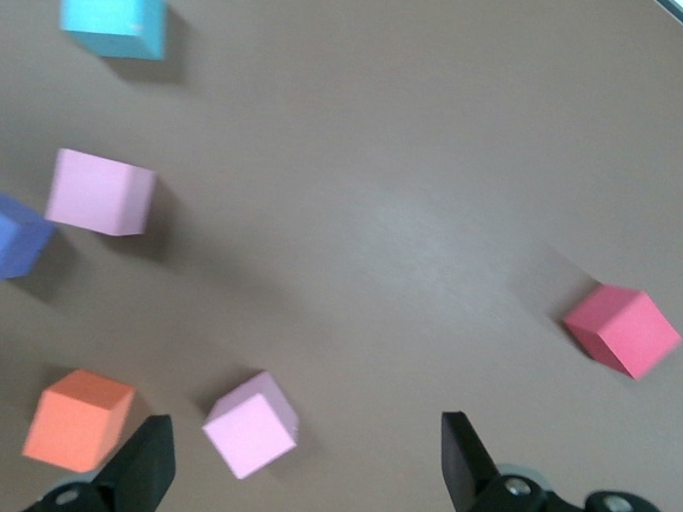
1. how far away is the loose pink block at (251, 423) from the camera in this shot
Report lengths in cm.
40.2 cm
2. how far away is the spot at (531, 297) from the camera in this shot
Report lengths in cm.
47.5 cm
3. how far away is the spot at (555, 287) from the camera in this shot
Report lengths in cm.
47.6 cm
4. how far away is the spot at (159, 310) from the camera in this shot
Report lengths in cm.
45.2 cm
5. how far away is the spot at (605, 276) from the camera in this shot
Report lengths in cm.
47.9 cm
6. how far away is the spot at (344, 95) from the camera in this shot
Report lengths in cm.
44.9 cm
